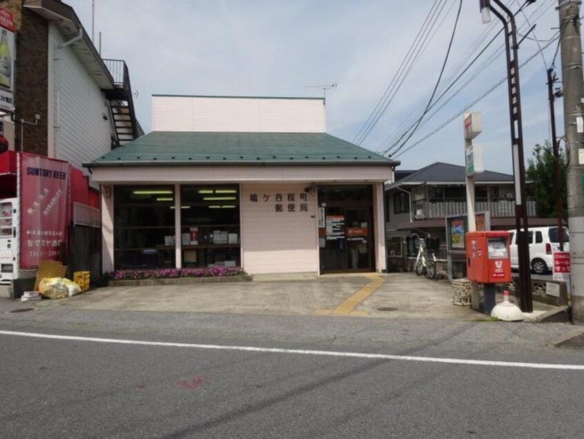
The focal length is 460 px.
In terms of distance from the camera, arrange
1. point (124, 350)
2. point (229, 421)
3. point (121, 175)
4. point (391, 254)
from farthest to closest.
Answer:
point (391, 254) → point (121, 175) → point (124, 350) → point (229, 421)

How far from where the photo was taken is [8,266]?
37.3 feet

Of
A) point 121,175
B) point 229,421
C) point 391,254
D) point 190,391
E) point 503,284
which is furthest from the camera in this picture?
point 391,254

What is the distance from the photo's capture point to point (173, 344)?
22.1ft

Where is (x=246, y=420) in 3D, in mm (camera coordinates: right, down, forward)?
(-392, 1724, 3940)

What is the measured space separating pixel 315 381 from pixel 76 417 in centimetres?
235

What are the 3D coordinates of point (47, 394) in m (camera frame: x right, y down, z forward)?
(-2.46, 1.75, 4.61)

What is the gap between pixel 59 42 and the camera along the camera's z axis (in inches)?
600

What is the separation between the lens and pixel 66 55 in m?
15.8

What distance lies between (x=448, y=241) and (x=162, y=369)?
33.8ft

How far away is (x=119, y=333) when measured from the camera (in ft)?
24.9

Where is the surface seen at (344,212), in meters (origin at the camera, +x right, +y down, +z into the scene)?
(1.80, -0.25, 15.69)

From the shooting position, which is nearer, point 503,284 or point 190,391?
point 190,391

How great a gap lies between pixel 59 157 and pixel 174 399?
1268 cm

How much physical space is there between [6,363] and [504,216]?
2902 cm

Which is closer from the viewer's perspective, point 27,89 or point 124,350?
point 124,350

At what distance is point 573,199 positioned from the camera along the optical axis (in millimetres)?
8090

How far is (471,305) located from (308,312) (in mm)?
3352

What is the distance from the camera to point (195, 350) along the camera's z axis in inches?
250

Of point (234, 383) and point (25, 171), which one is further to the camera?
point (25, 171)

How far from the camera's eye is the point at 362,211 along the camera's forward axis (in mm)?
15732

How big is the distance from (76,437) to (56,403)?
912 millimetres

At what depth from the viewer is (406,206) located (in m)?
30.6
